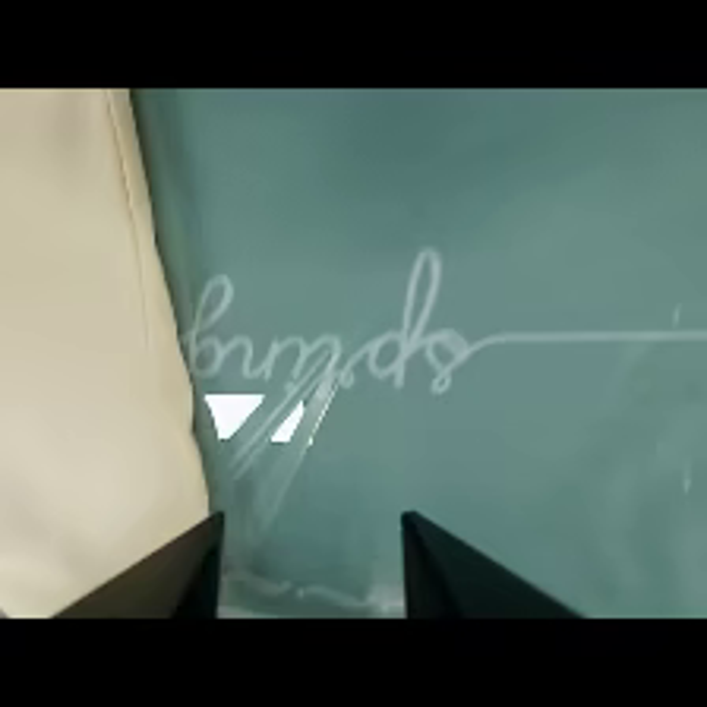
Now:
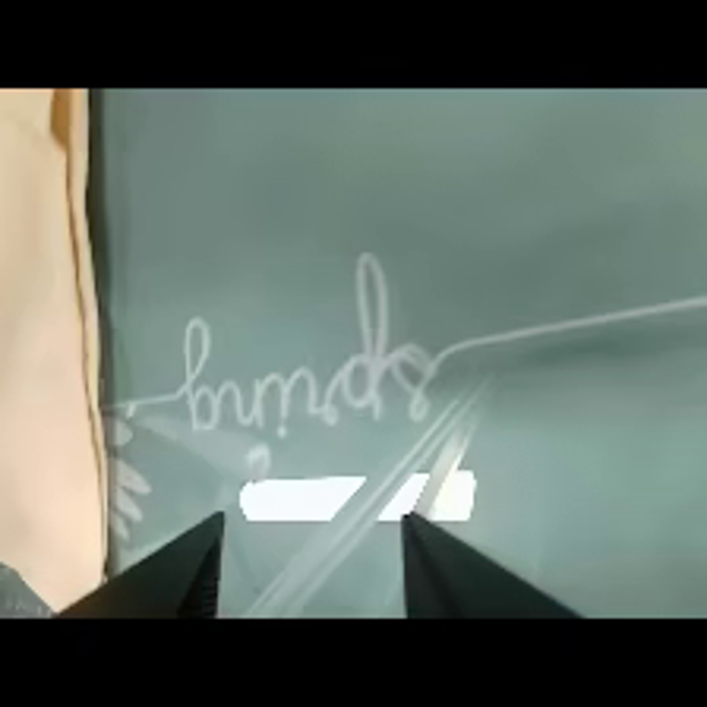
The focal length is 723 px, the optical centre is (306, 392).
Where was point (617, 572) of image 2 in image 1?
[558, 542]
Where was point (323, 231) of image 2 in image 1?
[366, 246]
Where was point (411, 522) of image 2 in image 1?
on the gripper
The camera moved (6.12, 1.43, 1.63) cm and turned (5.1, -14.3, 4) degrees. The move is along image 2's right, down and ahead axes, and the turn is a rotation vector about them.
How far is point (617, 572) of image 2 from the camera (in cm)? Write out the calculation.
In image 1: (558, 542)
Lens distortion: small
Without the rotation = (558, 542) rotated by (-5.1, 14.3, -4) degrees = (809, 608)
Parallax in x = 809 - 617 = 192 px
Pixels from centre = 809 - 306 = 503 px
Depth = (focal length * move right - pixels from centre * move ahead) / parallax = (723 * 6.12 - 503 * 1.63) / 192 = (4424.76 - 819.89) / 192 = 3604.87 / 192 = 18.8 cm
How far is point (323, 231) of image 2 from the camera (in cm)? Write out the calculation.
In image 1: (366, 246)
Lens distortion: small
Without the rotation = (366, 246) rotated by (-5.1, 14.3, -4) degrees = (544, 296)
Parallax in x = 544 - 323 = 221 px
Pixels from centre = 544 - 306 = 238 px
Depth = (focal length * move right - pixels from centre * move ahead) / parallax = (723 * 6.12 - 238 * 1.63) / 221 = (4424.76 - 387.94) / 221 = 4036.82 / 221 = 18.3 cm
